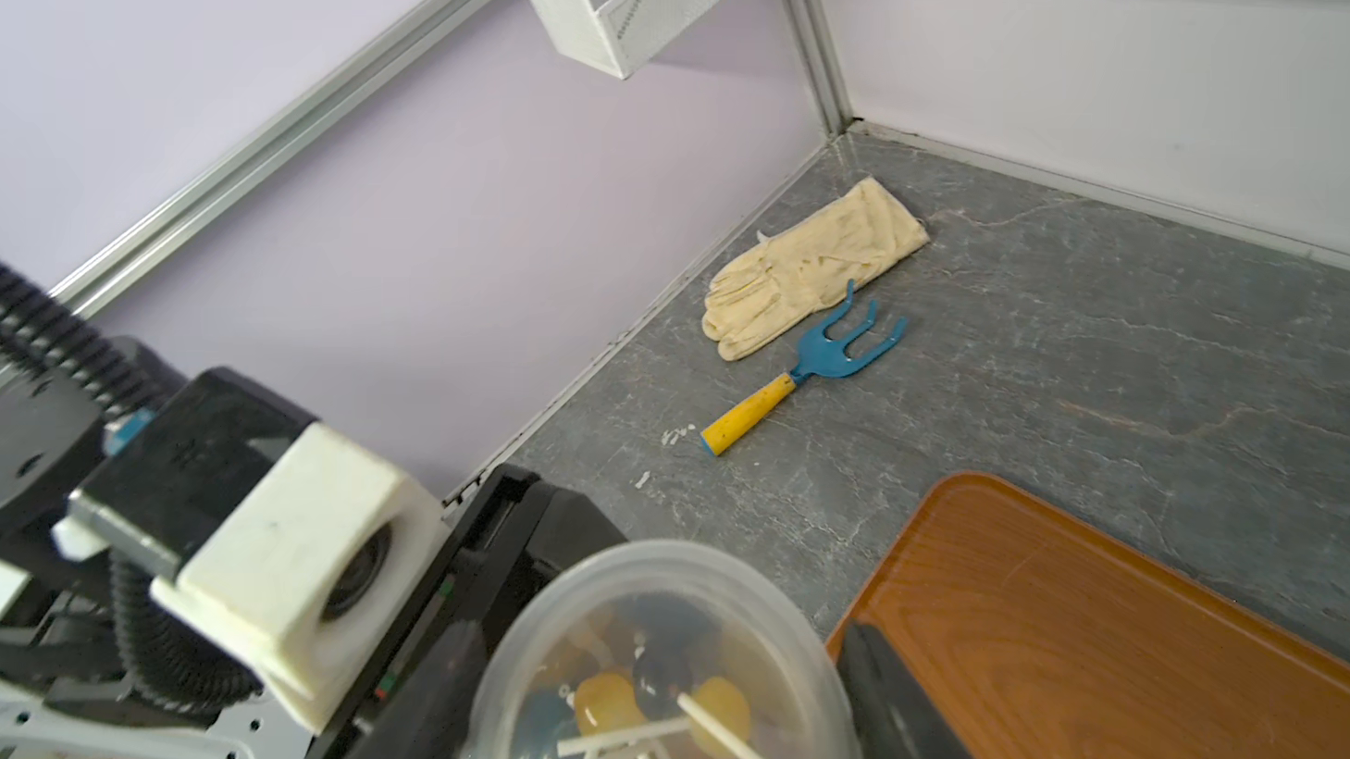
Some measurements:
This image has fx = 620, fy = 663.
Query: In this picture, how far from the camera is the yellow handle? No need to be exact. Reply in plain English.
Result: The yellow handle sits about 59 centimetres away.
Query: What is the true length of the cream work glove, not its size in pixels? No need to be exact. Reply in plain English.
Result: It measures roughly 25 centimetres.
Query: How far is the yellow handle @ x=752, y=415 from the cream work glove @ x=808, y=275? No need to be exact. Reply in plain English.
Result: roughly 17 centimetres
